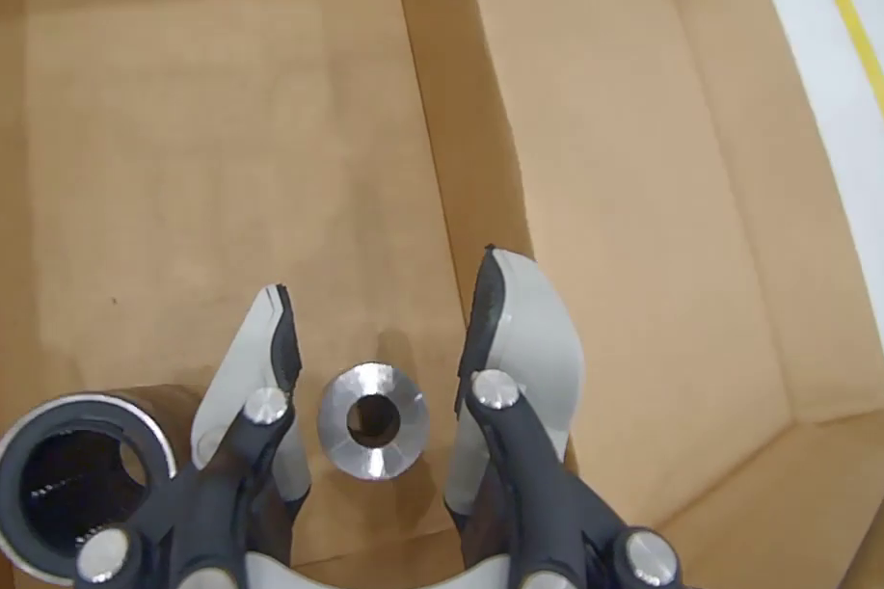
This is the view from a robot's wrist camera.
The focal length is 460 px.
In reality, the metal disc at (382, 456) is four centimetres wide.
The camera sees the cardboard box at (176, 57) at a depth of twenty-two centimetres.
